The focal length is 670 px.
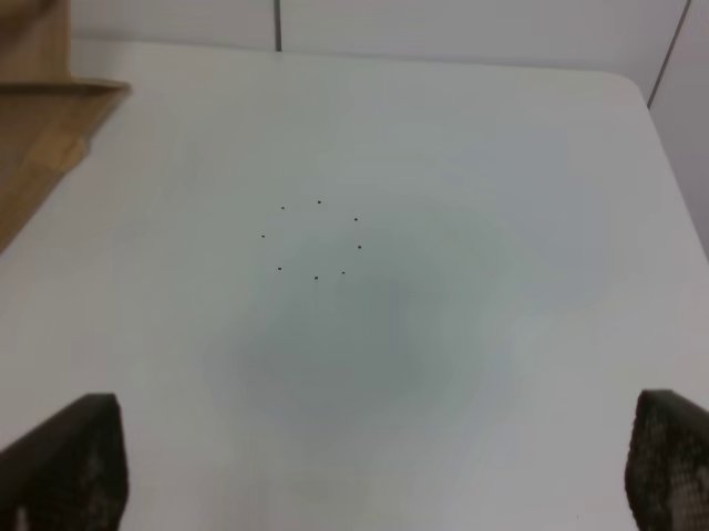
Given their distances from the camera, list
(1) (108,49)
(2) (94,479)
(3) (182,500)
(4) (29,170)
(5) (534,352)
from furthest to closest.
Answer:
(1) (108,49), (4) (29,170), (5) (534,352), (3) (182,500), (2) (94,479)

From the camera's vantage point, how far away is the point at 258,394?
0.43m

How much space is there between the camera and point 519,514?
0.39 m

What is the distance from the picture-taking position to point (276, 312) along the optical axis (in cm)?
47.7

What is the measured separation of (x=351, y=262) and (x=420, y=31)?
1.046 ft

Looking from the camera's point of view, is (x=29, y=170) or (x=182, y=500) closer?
(x=182, y=500)

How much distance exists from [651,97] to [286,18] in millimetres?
407

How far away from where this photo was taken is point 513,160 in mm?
601

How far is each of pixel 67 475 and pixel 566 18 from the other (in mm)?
709

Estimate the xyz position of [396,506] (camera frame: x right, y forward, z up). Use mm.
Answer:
(22, 387, -137)

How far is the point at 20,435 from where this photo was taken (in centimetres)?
40.8

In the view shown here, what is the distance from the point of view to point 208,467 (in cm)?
39.9

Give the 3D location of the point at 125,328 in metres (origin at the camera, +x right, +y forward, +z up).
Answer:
(-0.158, 0.463, -0.042)

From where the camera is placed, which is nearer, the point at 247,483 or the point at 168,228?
the point at 247,483

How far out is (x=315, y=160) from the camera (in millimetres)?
590

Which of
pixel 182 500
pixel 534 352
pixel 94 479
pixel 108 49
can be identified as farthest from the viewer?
pixel 108 49

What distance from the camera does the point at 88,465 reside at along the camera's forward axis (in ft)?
0.33

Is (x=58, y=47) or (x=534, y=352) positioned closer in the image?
(x=534, y=352)

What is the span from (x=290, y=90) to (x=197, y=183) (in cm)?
15.6

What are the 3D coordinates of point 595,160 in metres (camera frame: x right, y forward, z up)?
(0.213, 0.606, 0.094)

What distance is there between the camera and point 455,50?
2.364 feet

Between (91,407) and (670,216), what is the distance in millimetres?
548

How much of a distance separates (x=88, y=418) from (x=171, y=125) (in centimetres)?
54.9
